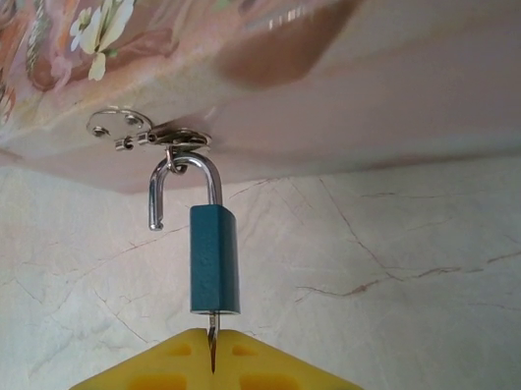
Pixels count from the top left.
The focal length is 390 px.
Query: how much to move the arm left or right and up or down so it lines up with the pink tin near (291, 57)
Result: 1 centimeter to the right / 7 centimeters up
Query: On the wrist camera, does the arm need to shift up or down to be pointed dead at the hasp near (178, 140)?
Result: up
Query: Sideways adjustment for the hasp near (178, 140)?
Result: 1 centimeter to the left
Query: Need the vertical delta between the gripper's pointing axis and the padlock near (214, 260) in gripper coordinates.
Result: 2 centimeters up
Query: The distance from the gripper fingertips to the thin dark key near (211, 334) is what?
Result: 1 centimeter
